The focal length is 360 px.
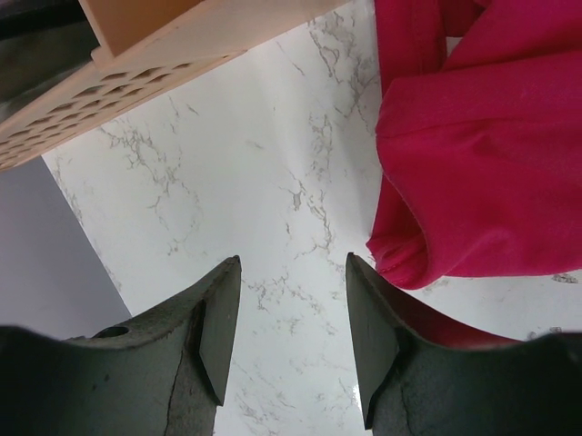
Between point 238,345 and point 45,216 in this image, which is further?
point 45,216

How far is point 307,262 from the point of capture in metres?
0.232

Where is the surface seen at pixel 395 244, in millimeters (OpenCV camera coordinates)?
(50, 13, 179)

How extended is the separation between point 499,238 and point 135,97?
202mm

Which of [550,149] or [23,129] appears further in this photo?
[23,129]

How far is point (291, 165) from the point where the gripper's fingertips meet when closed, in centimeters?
7.4

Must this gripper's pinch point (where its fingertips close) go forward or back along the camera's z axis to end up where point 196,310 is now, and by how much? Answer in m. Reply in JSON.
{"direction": "back", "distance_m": 0.061}

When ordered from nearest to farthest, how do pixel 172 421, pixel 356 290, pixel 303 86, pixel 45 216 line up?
pixel 172 421 → pixel 356 290 → pixel 303 86 → pixel 45 216

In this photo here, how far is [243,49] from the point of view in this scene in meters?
0.180

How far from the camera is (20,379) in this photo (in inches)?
1.40

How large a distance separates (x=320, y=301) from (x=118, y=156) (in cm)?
17.7

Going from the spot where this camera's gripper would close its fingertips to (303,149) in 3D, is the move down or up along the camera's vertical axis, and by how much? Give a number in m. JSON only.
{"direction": "up", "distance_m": 0.057}

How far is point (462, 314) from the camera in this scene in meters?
0.205

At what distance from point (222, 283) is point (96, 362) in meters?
0.066

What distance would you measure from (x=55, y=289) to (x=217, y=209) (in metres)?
0.215

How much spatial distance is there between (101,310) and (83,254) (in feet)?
0.219

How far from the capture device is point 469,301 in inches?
7.83

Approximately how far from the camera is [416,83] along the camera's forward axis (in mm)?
138

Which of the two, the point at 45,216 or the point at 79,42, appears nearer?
the point at 79,42

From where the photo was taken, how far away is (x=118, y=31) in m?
0.111

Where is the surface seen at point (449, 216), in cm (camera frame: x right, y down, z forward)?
(6.3, -0.1, 14.6)

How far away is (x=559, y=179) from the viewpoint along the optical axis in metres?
0.140

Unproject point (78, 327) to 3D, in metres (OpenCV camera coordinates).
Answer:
(-0.218, 0.108, 0.353)

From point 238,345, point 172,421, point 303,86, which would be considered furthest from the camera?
point 238,345

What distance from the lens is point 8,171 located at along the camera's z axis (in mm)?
307

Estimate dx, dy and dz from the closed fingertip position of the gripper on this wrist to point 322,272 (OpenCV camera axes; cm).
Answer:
(1.9, 1.6, 8.1)

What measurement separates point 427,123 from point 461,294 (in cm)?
10.8
